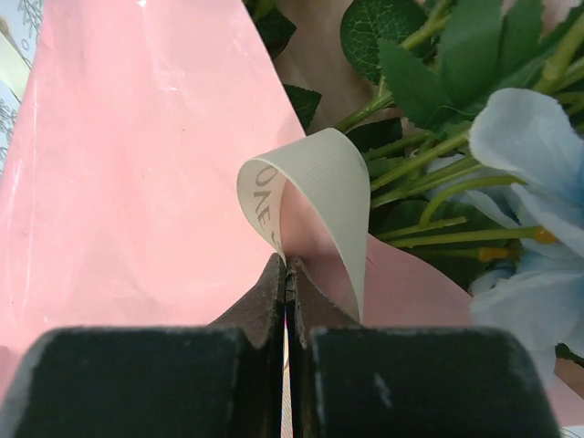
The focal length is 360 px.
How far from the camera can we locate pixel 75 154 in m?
0.208

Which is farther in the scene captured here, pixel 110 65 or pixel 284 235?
pixel 110 65

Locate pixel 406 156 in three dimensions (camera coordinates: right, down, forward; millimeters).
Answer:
(42, -23, 128)

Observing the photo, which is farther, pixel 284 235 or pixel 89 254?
pixel 89 254

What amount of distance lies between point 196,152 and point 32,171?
12.8 centimetres

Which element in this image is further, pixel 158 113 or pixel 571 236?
pixel 158 113

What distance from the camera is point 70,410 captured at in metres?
0.029

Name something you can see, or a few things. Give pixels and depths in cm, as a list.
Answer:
- paper (137,182): 19.0 cm
- pale blue bloom (529,137): 8.1 cm
- cream ribbon (315,178): 10.7 cm

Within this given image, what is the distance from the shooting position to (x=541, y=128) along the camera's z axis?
8.0 cm

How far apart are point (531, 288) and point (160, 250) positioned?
0.165m

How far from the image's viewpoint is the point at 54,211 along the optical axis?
22.0 cm

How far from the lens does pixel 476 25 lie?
9.4cm

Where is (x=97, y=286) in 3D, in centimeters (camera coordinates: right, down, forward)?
(-11.8, 4.1, 21.6)

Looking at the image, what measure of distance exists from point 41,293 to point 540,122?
0.274 m

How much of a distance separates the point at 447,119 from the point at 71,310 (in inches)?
9.31

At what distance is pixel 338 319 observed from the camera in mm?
81

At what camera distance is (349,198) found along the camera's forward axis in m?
0.110

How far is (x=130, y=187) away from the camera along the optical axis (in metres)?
0.192
